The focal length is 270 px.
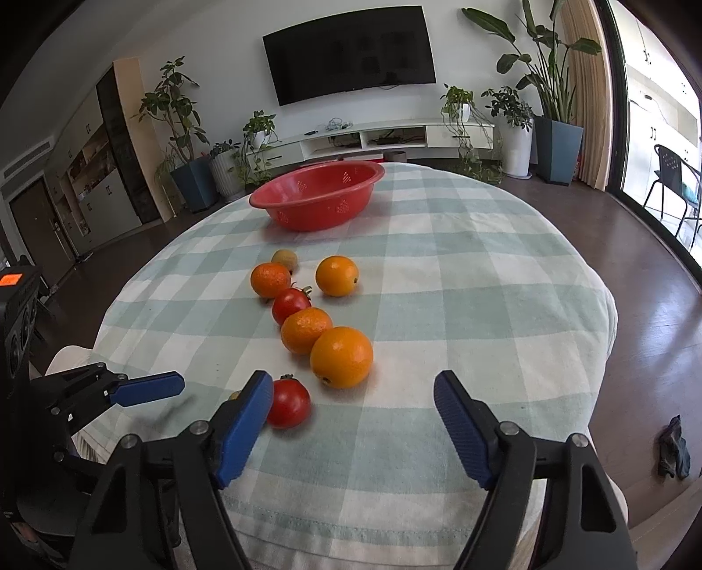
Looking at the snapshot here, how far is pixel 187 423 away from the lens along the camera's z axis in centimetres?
15.9

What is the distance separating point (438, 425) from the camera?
0.140m

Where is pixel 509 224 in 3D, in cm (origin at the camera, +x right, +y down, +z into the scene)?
(20.0, -10.2, 29.0)

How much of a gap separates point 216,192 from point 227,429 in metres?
2.878

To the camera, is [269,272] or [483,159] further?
[483,159]

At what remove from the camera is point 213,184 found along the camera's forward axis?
88.86 inches

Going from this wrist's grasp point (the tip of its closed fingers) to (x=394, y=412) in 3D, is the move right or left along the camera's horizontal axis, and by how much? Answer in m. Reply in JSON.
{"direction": "right", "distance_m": 0.024}

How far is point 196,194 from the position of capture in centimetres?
219.3

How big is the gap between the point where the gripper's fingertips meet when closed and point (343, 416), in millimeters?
43

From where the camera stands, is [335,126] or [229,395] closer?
[229,395]

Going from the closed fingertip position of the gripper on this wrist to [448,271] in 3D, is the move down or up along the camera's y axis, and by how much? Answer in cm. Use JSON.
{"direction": "up", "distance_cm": 6.8}

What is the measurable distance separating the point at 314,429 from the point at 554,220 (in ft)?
5.560

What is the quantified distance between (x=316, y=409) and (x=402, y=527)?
0.300ft

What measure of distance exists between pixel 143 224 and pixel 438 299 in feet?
12.697

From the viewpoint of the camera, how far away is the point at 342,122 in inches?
76.63

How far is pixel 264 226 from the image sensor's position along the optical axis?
0.402 meters

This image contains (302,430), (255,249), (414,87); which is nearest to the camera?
(302,430)

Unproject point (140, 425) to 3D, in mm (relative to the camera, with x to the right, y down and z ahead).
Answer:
(-179, 102, 158)

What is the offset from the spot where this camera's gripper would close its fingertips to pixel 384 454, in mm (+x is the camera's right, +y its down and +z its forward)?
(17, 47, 4)

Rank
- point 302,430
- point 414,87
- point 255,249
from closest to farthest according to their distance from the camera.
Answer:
point 302,430 < point 255,249 < point 414,87

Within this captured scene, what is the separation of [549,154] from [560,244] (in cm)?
205.1

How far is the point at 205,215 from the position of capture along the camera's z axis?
221.8 cm

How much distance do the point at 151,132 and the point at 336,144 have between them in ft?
7.300

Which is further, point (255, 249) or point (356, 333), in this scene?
point (255, 249)

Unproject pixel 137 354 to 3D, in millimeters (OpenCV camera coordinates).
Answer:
(-240, 55, 227)

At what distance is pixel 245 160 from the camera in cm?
197.6

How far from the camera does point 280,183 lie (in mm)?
403
